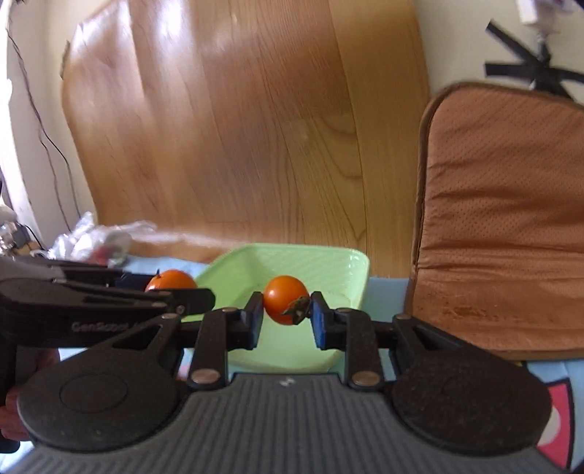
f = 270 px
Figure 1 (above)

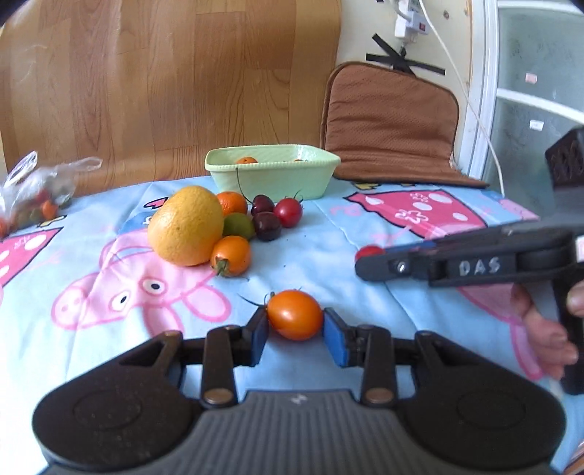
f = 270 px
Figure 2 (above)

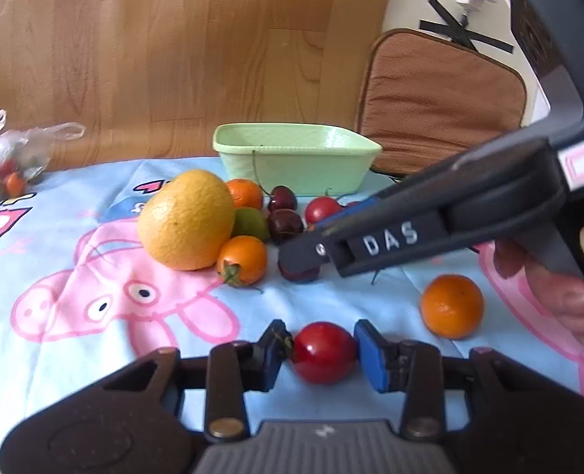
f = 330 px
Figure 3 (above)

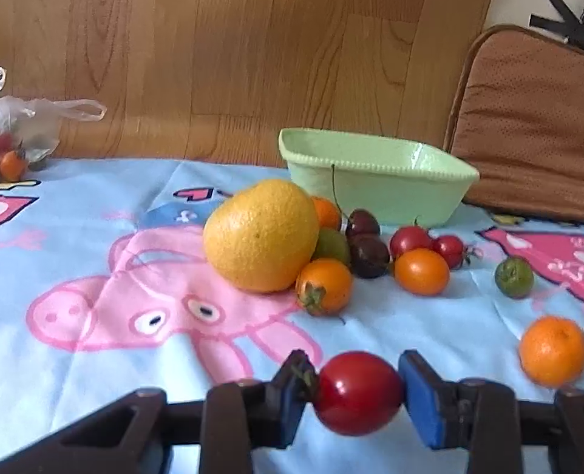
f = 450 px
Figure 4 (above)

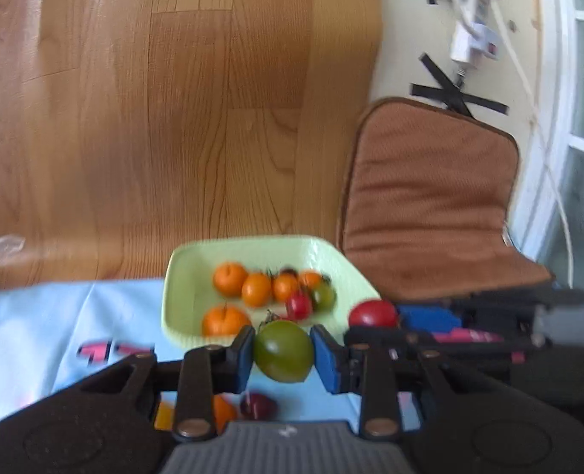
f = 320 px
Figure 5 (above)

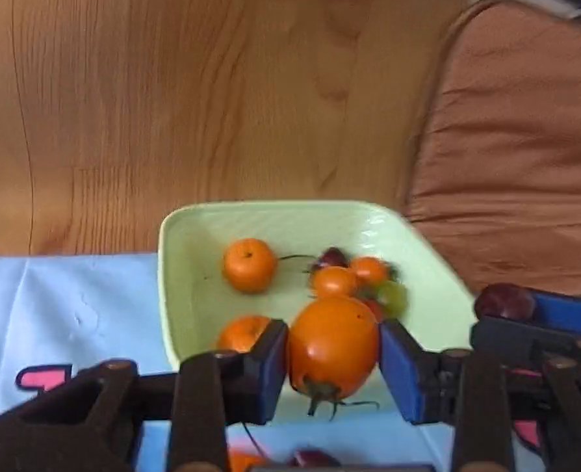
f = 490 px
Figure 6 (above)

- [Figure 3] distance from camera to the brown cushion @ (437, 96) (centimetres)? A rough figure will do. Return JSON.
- {"value_cm": 51}
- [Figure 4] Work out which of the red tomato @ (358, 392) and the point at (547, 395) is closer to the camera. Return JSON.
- {"value": "red tomato @ (358, 392)"}
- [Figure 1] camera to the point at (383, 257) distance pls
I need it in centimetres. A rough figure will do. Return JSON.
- {"value_cm": 35}
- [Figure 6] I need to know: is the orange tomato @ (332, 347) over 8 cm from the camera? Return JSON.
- {"value": true}
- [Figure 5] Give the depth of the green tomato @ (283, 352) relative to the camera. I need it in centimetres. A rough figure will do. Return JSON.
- {"value_cm": 13}
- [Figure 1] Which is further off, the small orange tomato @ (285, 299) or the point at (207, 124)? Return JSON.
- {"value": "point at (207, 124)"}
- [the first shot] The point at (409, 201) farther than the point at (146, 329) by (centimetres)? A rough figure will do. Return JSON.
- {"value_cm": 24}
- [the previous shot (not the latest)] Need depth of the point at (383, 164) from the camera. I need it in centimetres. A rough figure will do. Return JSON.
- {"value_cm": 42}
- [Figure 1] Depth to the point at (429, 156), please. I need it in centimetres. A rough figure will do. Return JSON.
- {"value_cm": 26}
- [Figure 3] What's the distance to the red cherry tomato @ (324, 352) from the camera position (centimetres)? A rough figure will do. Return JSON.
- {"value_cm": 13}
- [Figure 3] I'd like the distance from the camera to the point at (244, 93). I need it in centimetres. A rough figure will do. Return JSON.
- {"value_cm": 48}
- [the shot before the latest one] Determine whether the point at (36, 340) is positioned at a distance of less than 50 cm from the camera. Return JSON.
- {"value": true}
